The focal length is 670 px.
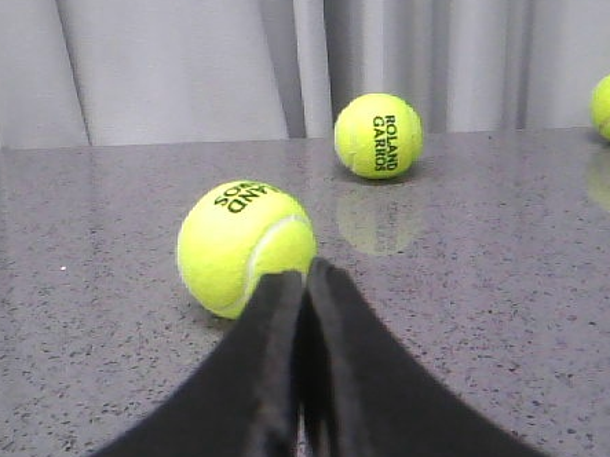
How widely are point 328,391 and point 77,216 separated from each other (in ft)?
1.450

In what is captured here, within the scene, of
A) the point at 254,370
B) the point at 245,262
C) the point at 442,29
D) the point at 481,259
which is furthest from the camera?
the point at 442,29

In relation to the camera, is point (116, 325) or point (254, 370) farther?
point (116, 325)

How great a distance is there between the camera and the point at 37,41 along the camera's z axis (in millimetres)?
622

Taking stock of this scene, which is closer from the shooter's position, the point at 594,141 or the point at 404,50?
the point at 594,141

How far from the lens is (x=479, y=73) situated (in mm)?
637

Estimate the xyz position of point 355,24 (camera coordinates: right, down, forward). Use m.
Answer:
(0.050, -0.200, 0.645)

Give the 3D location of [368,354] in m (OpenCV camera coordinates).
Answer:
(0.008, 0.016, 0.089)

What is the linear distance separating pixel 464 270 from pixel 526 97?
359 mm

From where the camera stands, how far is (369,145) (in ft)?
1.639

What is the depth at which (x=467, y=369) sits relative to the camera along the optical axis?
0.297 meters

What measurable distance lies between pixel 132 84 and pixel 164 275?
31.5cm

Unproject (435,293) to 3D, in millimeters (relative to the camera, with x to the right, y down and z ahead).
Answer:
(68, 34, 360)

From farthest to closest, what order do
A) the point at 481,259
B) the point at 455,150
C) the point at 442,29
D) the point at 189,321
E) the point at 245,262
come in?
the point at 442,29 → the point at 455,150 → the point at 481,259 → the point at 189,321 → the point at 245,262

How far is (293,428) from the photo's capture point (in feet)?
0.301

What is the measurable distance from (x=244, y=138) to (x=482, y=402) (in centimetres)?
44.2

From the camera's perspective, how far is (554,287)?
359 mm

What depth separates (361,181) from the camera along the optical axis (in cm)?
53.7

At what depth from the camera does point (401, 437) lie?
2.75 inches

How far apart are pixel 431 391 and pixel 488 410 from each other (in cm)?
20.7

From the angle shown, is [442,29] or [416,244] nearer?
[416,244]

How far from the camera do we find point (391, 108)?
1.661ft

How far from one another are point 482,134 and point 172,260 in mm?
359
